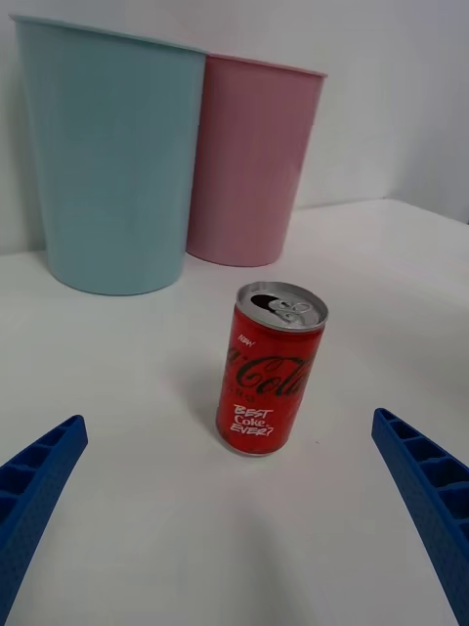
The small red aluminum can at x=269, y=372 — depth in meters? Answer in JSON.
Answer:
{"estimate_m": 0.210}
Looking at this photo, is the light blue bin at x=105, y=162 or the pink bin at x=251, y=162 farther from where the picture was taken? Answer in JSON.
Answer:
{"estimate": "pink bin"}
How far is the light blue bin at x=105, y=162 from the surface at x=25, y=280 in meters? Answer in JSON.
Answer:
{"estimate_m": 0.158}
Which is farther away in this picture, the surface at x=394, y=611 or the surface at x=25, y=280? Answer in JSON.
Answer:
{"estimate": "surface at x=25, y=280"}
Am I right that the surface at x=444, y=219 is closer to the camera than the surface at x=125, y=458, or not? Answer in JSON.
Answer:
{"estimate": false}
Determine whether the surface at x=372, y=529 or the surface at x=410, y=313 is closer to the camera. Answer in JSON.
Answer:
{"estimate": "surface at x=372, y=529"}
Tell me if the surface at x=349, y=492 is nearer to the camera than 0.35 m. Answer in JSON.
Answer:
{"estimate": true}
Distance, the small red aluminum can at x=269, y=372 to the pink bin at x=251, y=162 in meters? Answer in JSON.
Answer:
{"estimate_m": 0.284}
